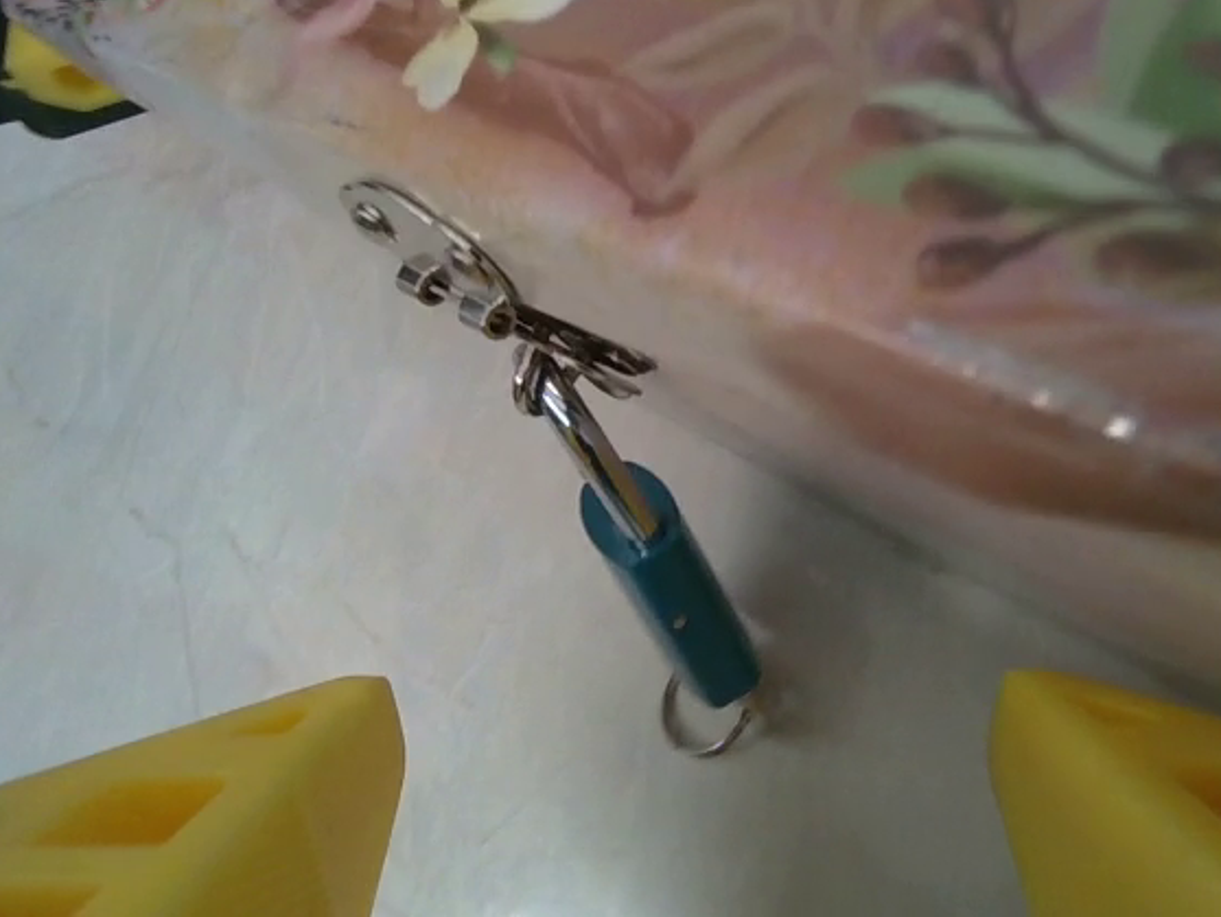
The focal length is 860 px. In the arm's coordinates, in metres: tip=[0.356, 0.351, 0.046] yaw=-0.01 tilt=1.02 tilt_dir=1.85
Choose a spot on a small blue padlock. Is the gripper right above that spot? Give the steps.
Small blue padlock: pixel (668, 589)
Where the gripper would land: (792, 749)
Error right in the picture: about -0.002 m
Error up in the picture: about 0.014 m
Picture right, in the arm's axes = (cos(yaw), sin(yaw)) = (cos(-0.01), sin(-0.01)) = (1.000, -0.010)
Picture up, in the arm's axes = (-sin(yaw), cos(yaw)) = (0.010, 1.000)
Move = error right * picture right + error up * picture up = -0.002 * (1.000, -0.010) + 0.014 * (0.010, 1.000) = (-0.002, 0.014) m
Target = tip + move = (0.356, 0.351) + (-0.002, 0.014) = (0.354, 0.365) m
Distance to move = sqrt((-0.002)^2 + 0.014^2) = 0.014 m
Lined up (within 0.02 m)? 0.014 < 0.02, so yes
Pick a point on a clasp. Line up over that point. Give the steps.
Clasp: pixel (563, 353)
Where the gripper would land: (792, 749)
Error right in the picture: about -0.002 m
Error up in the picture: about 0.032 m
Picture right, in the arm's axes = (cos(yaw), sin(yaw)) = (cos(-0.01), sin(-0.01)) = (1.000, -0.010)
Picture up, in the arm's axes = (-sin(yaw), cos(yaw)) = (0.010, 1.000)
Move = error right * picture right + error up * picture up = -0.002 * (1.000, -0.010) + 0.032 * (0.010, 1.000) = (-0.002, 0.032) m
Target = tip + move = (0.356, 0.351) + (-0.002, 0.032) = (0.354, 0.383) m
Distance to move = sqrt((-0.002)^2 + 0.032^2) = 0.032 m
Already lined up (within 0.02 m)? 0.032 >= 0.02, so no
